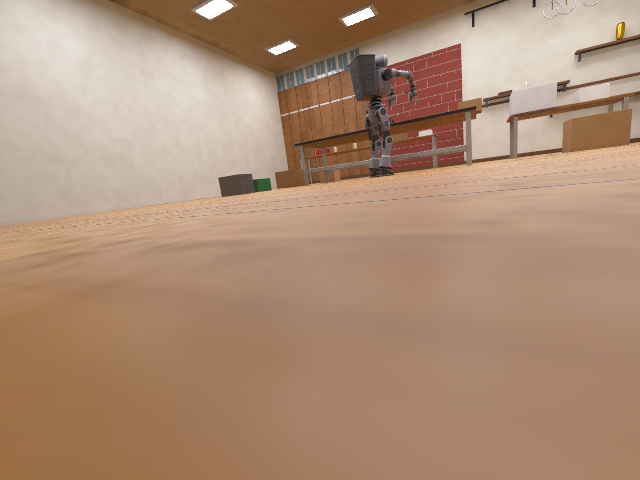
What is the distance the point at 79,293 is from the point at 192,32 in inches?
368.17

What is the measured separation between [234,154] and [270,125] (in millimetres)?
2314

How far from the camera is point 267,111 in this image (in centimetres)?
1011.5

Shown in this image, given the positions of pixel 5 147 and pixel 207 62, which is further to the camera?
pixel 207 62

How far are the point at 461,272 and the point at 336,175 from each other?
6.54 metres

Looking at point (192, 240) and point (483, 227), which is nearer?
point (483, 227)

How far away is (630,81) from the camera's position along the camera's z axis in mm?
6544

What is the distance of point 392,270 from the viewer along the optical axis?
0.13 metres

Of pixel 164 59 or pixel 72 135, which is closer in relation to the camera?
pixel 72 135

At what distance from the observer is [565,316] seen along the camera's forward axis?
0.245 ft

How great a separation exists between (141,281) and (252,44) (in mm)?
10001

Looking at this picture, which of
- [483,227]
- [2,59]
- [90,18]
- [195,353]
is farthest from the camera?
[90,18]

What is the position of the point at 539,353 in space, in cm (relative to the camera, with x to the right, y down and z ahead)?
(4.7, 2.5, 6.2)

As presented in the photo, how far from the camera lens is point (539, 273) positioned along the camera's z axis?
0.339 ft

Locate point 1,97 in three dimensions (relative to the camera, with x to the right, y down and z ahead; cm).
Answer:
(-489.0, -218.8, 441.8)

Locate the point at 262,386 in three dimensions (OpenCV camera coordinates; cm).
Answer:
(-1.3, 3.2, 6.3)

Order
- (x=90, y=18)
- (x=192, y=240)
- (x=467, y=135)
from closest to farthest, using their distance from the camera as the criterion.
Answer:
(x=192, y=240) < (x=467, y=135) < (x=90, y=18)

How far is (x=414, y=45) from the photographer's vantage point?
27.292 ft

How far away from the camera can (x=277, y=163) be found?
10575 mm

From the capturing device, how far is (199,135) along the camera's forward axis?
298.89 inches

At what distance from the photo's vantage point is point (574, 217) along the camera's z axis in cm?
18.1

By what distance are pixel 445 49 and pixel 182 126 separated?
24.154 ft

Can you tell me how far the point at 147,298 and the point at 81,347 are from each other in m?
0.04
